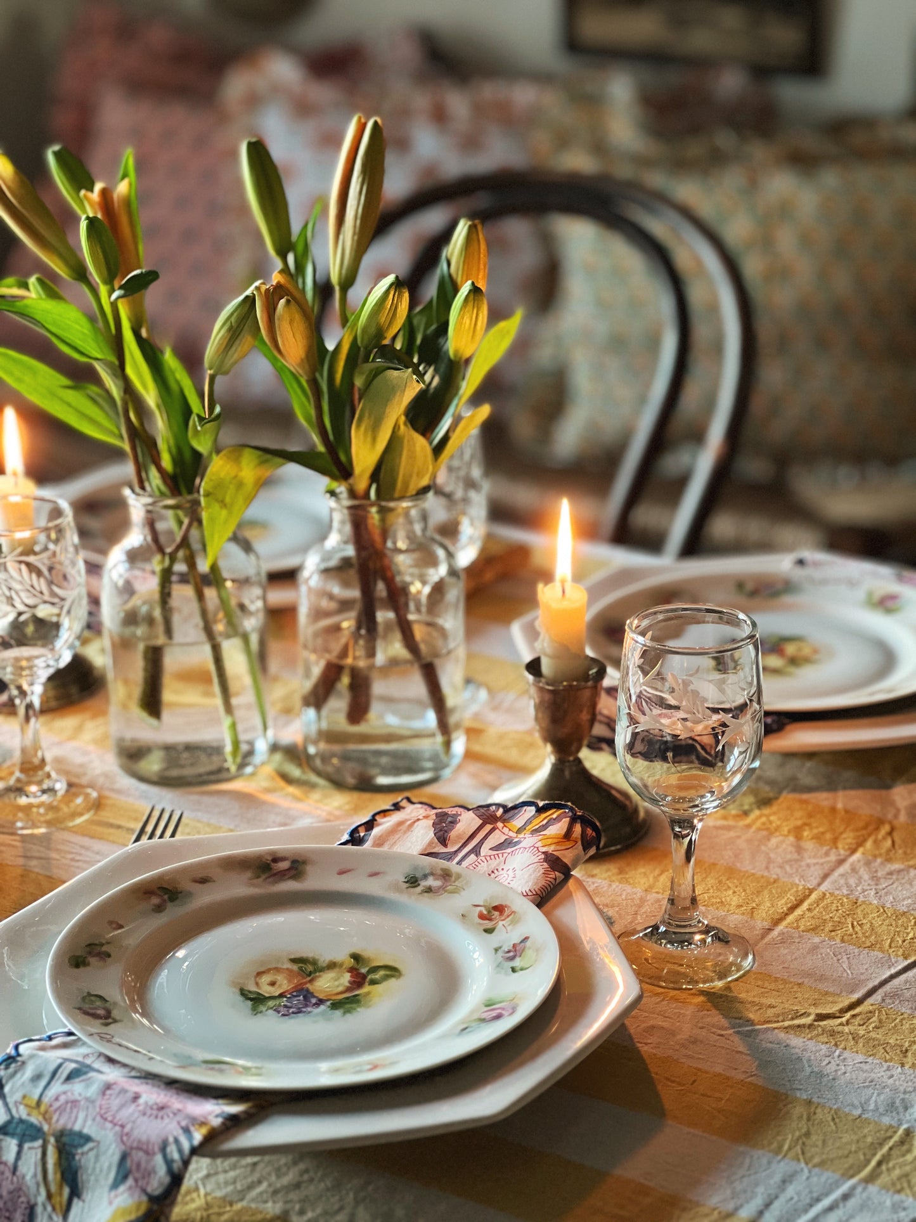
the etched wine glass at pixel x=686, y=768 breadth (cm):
5.5
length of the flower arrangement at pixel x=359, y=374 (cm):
27.8
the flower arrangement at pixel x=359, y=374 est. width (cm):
13.7
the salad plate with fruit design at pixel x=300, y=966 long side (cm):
20.6
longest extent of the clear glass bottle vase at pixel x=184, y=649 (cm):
14.3
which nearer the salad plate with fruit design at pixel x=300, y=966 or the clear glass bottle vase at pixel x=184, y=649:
salad plate with fruit design
